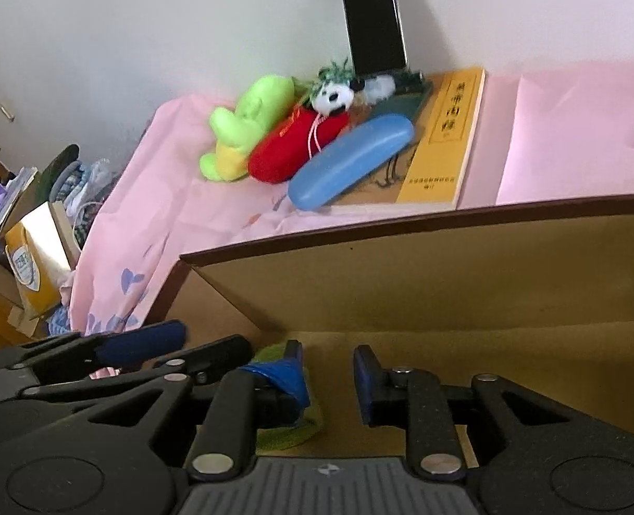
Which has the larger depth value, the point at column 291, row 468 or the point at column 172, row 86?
point at column 172, row 86
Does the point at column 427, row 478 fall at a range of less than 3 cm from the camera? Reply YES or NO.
NO.
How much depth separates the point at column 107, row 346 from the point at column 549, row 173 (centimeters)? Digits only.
10.2
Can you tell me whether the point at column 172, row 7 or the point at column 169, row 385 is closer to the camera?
point at column 169, row 385
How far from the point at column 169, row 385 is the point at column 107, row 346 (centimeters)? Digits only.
12.0
